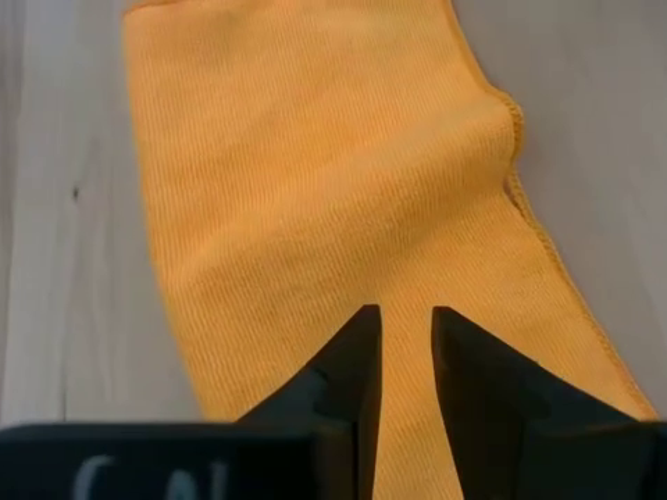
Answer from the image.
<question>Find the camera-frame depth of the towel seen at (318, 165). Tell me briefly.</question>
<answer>It's roughly 20.8 centimetres from the lens.</answer>
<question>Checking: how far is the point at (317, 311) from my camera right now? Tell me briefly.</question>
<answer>I'd estimate 19.0 centimetres.</answer>
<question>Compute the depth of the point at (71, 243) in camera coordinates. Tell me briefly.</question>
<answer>Close to 22.3 centimetres.</answer>
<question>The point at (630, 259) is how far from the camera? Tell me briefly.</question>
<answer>That's 18.9 centimetres.</answer>
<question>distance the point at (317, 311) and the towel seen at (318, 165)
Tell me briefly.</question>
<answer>About 6.7 centimetres.</answer>
